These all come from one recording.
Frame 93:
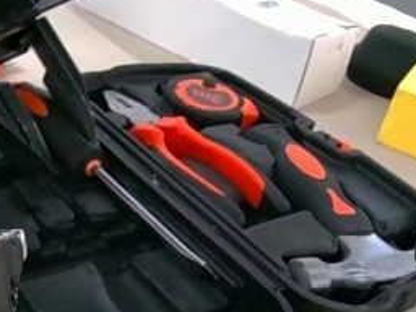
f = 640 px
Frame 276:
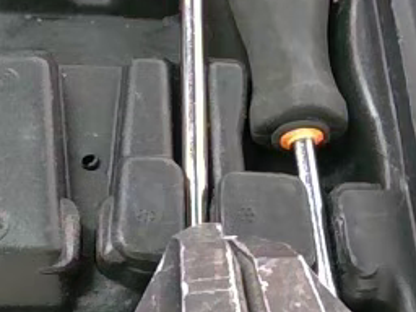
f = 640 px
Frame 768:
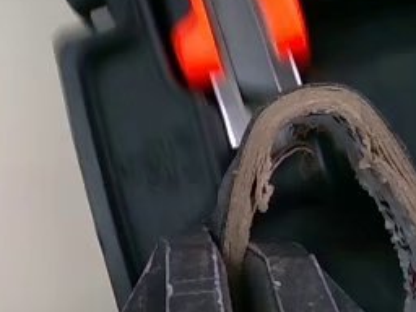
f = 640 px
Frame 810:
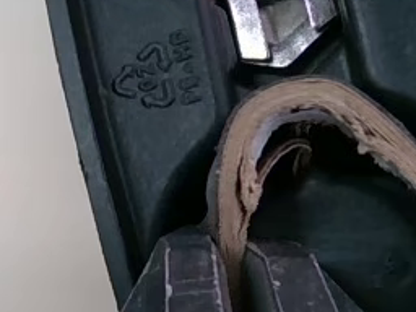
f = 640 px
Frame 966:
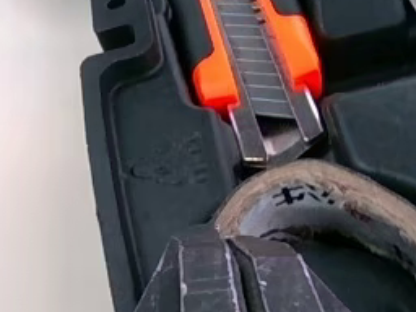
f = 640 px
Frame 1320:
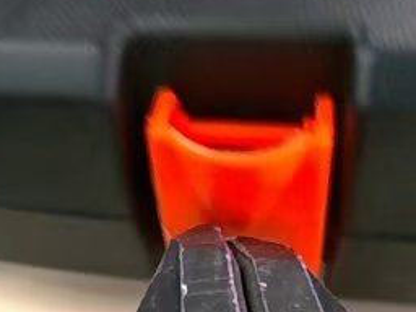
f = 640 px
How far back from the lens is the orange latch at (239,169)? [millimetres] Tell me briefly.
It's 87 mm away.
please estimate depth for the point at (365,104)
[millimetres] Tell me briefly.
That's 94 mm.
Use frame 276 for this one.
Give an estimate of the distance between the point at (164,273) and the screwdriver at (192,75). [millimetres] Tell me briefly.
Best guess: 54 mm.
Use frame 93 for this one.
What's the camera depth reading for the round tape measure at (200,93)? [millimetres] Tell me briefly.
The depth is 444 mm.
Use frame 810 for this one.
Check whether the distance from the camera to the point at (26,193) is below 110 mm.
no
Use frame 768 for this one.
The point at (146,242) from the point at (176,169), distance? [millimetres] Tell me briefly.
approx 17 mm
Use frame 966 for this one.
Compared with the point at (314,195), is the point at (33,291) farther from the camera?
yes
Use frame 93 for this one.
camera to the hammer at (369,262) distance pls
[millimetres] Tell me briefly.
313 mm.
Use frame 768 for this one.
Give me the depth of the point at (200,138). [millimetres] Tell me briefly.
The point at (200,138) sits about 137 mm away.
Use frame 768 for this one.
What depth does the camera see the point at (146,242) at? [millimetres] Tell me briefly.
It's 128 mm away.
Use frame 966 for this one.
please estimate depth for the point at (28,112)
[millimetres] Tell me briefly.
I'd estimate 188 mm.
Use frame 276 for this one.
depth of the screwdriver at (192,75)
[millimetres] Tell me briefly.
About 129 mm.
